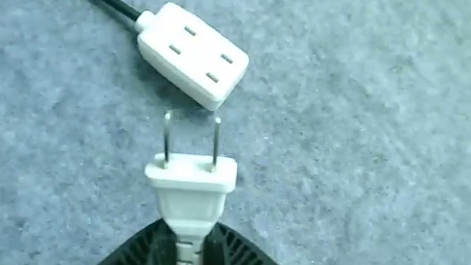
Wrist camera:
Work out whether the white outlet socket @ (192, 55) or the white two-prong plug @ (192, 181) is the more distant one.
the white outlet socket
